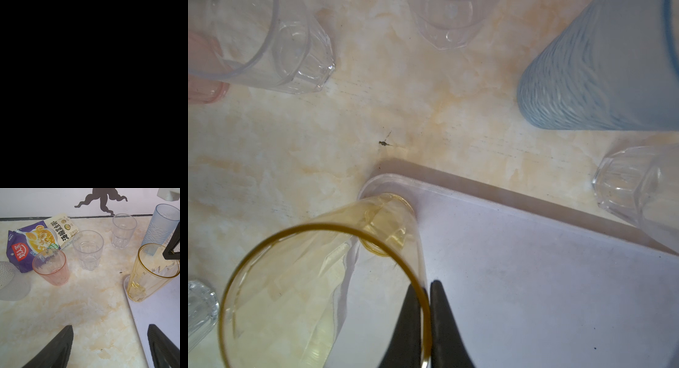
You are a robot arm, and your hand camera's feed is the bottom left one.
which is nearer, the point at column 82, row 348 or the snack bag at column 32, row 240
That's the point at column 82, row 348.
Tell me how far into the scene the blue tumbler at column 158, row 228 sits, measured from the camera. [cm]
About 26.3 cm from the camera.
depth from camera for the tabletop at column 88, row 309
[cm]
The depth is 27.9 cm.
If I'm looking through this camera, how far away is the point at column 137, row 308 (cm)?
Roughly 26.6 cm.
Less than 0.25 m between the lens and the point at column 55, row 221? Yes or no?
No
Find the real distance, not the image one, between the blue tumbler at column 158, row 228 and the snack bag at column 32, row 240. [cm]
Roughly 41.2 cm in a straight line.
